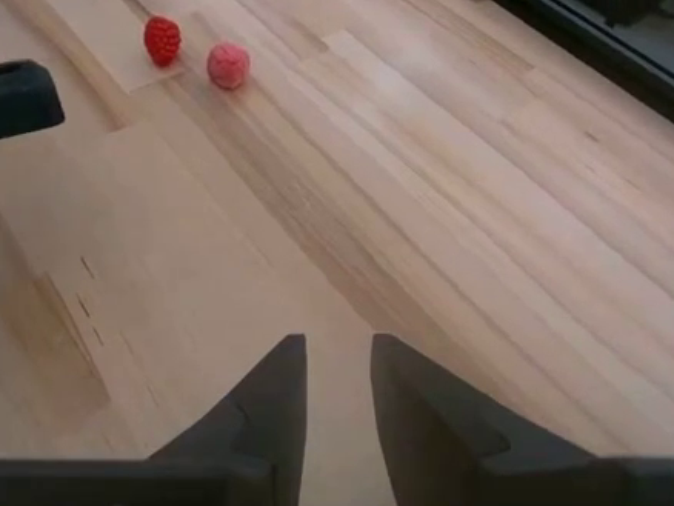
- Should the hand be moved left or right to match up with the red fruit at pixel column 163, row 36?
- Left.
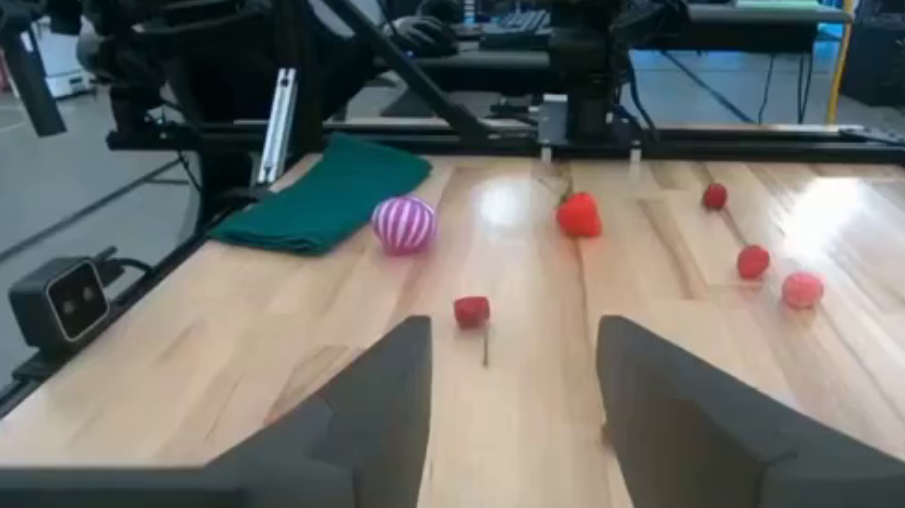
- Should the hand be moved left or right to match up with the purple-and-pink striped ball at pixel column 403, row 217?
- Left.
